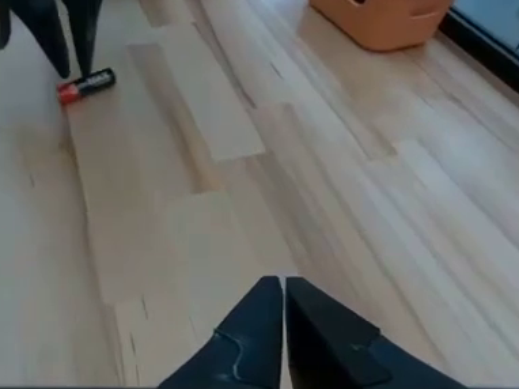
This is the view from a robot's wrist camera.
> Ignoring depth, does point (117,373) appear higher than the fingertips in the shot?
no
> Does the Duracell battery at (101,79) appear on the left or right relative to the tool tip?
left
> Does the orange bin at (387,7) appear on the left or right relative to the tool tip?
right
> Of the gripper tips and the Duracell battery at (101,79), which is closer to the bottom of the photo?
the gripper tips
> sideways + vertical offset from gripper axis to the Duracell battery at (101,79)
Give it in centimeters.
12 cm left; 4 cm up
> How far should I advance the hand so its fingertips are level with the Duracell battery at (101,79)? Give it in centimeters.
28 cm
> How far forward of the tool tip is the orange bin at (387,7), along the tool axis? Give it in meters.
0.34 m
